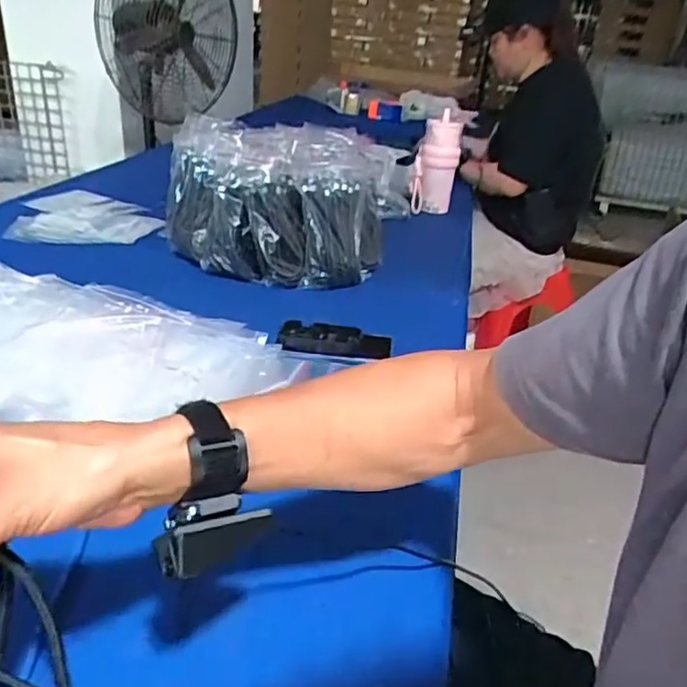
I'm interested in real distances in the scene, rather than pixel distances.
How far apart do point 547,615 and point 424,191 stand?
3.659 ft

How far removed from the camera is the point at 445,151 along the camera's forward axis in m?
1.681

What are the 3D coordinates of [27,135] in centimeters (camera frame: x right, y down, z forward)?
(-126.1, -83.2, 248.5)

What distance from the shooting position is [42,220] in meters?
1.272

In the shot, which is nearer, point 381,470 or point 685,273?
point 685,273

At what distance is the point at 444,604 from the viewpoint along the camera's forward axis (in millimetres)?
531

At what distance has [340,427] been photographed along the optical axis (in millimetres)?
400

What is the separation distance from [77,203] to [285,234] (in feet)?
2.132

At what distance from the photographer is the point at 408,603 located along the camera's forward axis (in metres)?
0.526

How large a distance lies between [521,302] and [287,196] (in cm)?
135.1

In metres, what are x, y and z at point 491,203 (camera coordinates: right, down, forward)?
(0.475, -0.451, 1.997)

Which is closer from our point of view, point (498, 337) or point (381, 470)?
point (381, 470)

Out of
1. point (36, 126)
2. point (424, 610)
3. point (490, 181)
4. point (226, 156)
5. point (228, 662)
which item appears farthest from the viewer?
point (36, 126)

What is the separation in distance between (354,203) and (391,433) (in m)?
0.726

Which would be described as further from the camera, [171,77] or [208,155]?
[171,77]

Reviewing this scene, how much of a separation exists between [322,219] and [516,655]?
2.250ft

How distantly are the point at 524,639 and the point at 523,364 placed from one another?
385mm

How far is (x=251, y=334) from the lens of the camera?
0.836m

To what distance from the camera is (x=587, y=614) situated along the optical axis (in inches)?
59.11

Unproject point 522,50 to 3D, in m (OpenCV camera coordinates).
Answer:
(0.652, -1.067, 2.266)

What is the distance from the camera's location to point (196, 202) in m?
1.122

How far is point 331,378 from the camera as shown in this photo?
0.425m

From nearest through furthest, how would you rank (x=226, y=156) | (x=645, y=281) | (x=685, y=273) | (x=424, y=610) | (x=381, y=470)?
(x=685, y=273) < (x=645, y=281) < (x=381, y=470) < (x=424, y=610) < (x=226, y=156)
